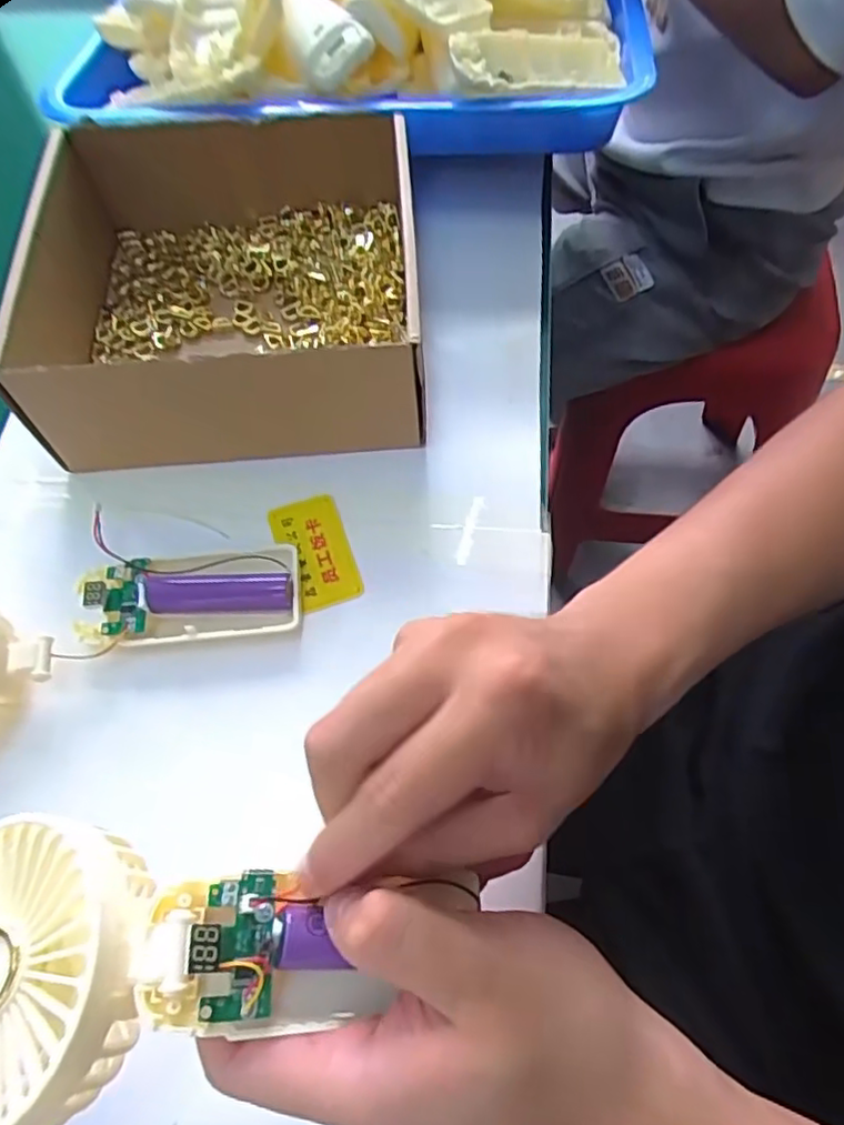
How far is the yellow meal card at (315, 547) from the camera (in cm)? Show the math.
Edge pixels: (297, 501), (334, 605)
Real span ≈ 5.7 cm
Span in the image = √((334 − 297)² + (605 − 501)²) = 110 px
Focal length ≈ 690 px
Depth = focal length × real span / span in the image = 690 × 5.7 / 110 = 35.8 cm
